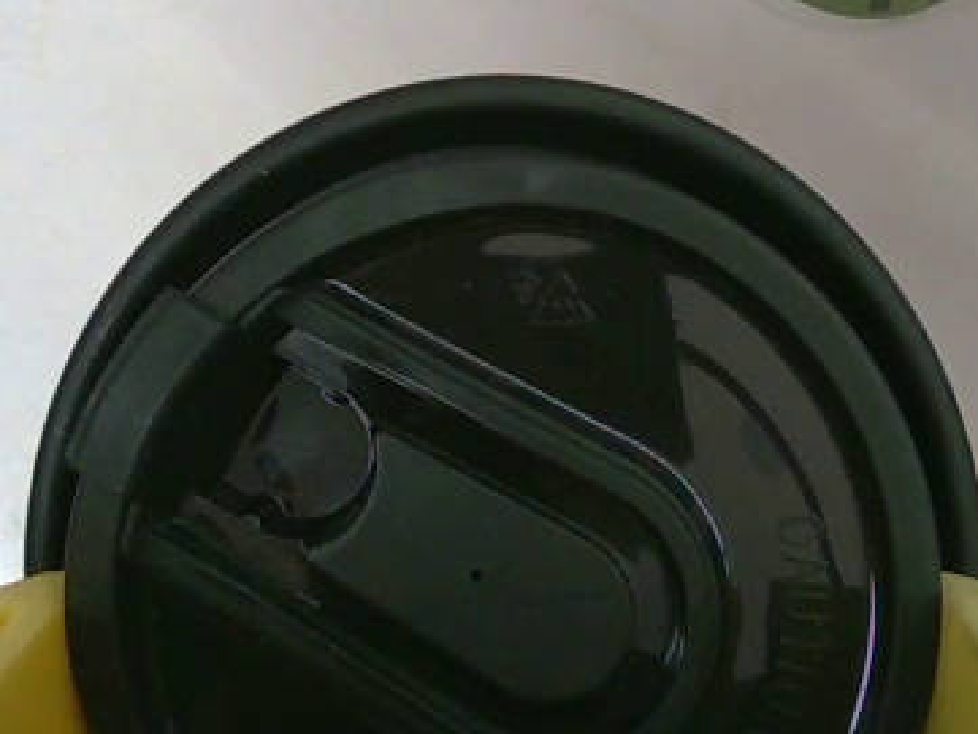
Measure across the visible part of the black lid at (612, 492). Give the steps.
True size ≈ 8.3 cm
Edges: (33, 492), (973, 492)
Size in pixels = 973 - 33 = 940 px
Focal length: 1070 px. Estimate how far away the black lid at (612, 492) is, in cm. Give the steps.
Depth = focal length * true size / size in pixels = 1070 * 8.3 / 940 = 9.4 cm
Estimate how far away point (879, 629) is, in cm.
8.7
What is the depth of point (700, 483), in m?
0.09
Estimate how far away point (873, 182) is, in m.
0.23
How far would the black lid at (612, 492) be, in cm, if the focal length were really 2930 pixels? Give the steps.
Depth = focal length * true size / size in pixels = 2930 * 8.3 / 940 = 25.9 cm
